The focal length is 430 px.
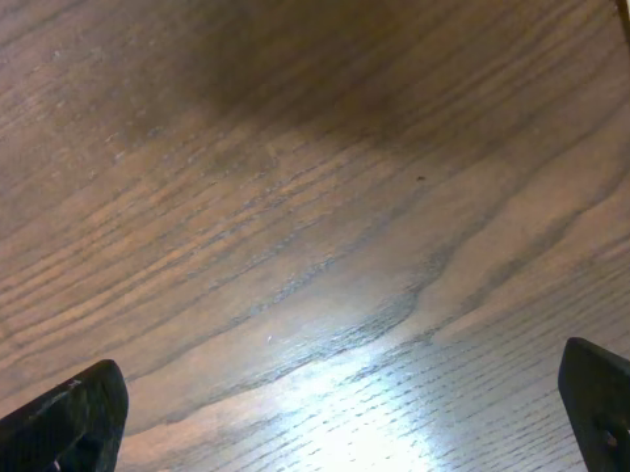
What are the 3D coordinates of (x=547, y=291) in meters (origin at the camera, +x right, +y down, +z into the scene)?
(0.098, 0.023, 0.174)

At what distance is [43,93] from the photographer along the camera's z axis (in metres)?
0.180

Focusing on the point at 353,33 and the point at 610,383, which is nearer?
the point at 610,383

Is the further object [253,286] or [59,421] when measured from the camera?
[253,286]

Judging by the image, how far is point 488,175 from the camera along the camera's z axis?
17.0cm

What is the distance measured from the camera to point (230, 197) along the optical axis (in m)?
0.180

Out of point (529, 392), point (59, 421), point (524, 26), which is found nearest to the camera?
point (59, 421)

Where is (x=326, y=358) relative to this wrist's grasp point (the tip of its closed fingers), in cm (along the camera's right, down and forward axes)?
(0.2, 1.9, 9.1)

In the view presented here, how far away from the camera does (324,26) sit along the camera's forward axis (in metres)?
0.167

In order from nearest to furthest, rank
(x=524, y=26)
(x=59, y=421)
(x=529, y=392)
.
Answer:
(x=59, y=421) < (x=524, y=26) < (x=529, y=392)

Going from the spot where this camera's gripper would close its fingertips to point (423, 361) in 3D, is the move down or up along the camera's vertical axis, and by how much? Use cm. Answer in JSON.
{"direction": "down", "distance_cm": 2.0}

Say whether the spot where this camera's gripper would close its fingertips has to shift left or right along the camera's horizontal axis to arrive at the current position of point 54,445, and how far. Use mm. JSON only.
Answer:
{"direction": "left", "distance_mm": 45}

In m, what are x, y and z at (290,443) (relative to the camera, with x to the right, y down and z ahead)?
(-0.011, 0.094, 0.193)

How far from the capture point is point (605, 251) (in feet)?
0.556

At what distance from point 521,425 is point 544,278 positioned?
0.067 metres

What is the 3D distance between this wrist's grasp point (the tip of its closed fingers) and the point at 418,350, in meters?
0.098

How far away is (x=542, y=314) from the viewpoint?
175 millimetres

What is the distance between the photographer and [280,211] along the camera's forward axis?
0.179m

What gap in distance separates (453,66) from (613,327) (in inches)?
5.03

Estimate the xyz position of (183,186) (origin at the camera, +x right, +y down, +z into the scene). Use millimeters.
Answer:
(-55, -21, 181)

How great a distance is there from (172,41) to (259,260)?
9.6 centimetres

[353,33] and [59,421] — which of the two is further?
[353,33]

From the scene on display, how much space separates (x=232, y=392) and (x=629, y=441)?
155 millimetres

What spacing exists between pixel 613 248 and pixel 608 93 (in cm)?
6.2

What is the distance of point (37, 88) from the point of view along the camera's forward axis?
0.591ft

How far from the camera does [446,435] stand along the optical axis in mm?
187

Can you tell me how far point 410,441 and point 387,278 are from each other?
0.075m
